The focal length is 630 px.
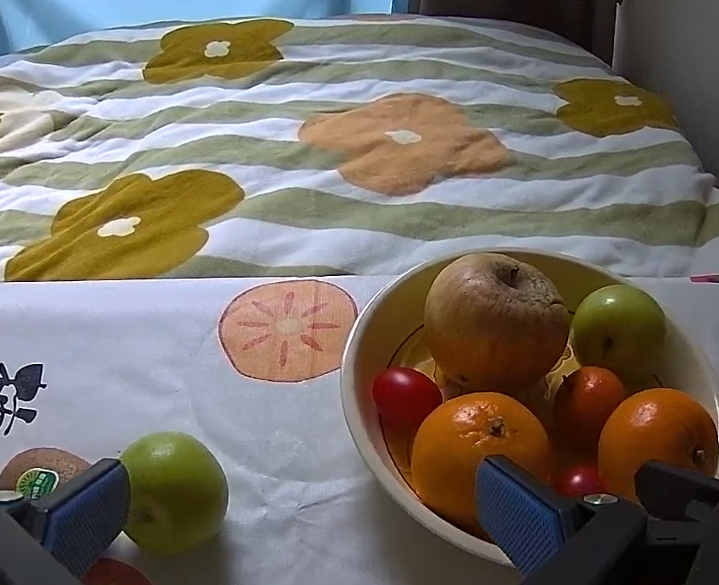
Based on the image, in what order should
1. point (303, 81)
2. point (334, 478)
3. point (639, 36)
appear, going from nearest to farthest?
point (334, 478), point (303, 81), point (639, 36)

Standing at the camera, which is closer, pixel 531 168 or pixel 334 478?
pixel 334 478

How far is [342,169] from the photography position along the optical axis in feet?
2.699

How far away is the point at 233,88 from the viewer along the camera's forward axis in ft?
3.330

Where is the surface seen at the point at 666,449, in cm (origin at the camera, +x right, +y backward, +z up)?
(12.3, -22.5, -6.0)

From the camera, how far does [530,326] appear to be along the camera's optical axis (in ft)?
0.932

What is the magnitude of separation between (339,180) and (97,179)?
1.137ft

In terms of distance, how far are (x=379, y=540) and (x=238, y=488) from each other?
0.072 m

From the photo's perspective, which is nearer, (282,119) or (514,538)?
(514,538)

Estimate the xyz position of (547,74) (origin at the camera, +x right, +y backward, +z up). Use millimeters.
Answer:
(355, -1091, 406)

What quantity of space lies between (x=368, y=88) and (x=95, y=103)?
478mm

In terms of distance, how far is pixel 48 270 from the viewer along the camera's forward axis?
0.682m

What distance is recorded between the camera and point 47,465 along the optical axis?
0.819 feet

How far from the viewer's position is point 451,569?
0.260 m

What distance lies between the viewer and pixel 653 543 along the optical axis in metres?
0.090

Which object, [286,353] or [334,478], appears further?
[286,353]

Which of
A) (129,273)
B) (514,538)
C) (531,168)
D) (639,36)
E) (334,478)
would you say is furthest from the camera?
(639,36)

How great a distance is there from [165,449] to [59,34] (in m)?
1.578

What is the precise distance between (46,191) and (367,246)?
18.84 inches

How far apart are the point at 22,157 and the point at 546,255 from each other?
0.847m

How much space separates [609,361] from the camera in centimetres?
30.9

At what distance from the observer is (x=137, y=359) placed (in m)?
0.347

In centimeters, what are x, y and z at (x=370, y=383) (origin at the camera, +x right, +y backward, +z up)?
(0.5, -31.1, -4.5)
